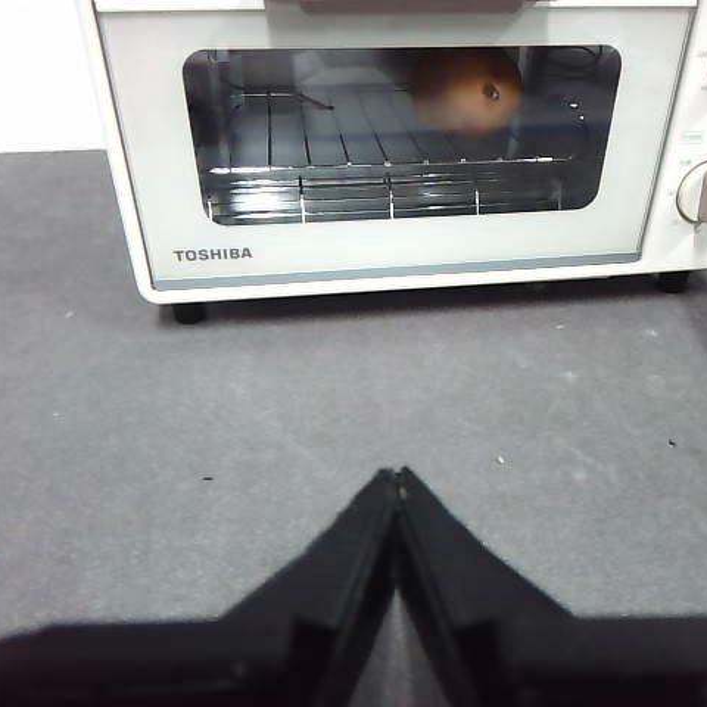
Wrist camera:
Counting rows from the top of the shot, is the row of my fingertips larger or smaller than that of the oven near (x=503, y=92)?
The row number is larger for the fingertips.
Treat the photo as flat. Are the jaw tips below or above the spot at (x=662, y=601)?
The jaw tips appear above the spot at (x=662, y=601) in the photo.
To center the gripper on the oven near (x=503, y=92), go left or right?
Hmm, right.
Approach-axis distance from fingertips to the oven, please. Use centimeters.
It's 26.7 cm.
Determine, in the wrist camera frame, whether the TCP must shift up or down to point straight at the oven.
Camera frame says up.
